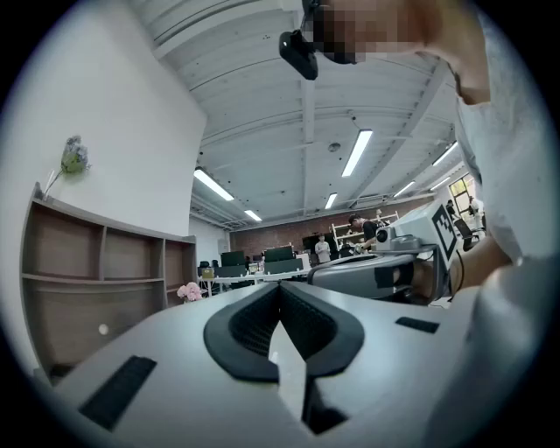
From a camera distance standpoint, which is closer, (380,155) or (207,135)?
(207,135)

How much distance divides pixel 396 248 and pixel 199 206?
4592 mm

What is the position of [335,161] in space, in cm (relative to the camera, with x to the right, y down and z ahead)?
(128.6, -136.2, 266.9)

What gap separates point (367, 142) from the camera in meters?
1.626

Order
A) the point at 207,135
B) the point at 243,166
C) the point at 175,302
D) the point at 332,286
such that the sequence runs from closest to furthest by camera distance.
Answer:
the point at 332,286, the point at 175,302, the point at 207,135, the point at 243,166

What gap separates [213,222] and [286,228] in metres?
2.764

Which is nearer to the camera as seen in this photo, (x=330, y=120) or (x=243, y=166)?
(x=330, y=120)

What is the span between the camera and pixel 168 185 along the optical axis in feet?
2.575

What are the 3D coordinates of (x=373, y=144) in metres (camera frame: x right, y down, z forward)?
(1.977, -1.612, 2.164)

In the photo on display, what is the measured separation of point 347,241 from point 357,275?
5358 millimetres

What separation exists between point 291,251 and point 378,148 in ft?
9.829

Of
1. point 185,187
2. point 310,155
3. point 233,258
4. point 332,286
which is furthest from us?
point 233,258

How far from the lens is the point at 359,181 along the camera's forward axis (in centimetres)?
363.7

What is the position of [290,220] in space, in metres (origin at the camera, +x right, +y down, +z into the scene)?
(0.496, -0.082, 5.077)

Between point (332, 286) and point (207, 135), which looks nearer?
point (332, 286)

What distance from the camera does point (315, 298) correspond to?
0.217 feet

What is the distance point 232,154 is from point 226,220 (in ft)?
10.398

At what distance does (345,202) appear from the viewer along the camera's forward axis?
4.633 meters

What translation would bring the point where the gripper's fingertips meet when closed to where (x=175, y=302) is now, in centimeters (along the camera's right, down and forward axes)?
(-67.4, 46.8, 54.0)

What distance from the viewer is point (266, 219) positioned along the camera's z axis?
504.3 cm

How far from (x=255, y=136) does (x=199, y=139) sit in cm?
93.9

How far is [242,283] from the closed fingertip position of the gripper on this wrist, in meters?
4.123

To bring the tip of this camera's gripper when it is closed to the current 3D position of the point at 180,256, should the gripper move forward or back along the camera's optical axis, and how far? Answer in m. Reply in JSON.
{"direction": "forward", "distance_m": 0.690}

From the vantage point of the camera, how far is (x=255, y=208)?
4.622m

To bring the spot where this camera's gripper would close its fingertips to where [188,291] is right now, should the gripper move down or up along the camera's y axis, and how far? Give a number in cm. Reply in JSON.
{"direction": "down", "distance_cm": 31.8}

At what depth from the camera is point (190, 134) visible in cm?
103.0

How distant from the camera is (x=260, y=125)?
168.6cm
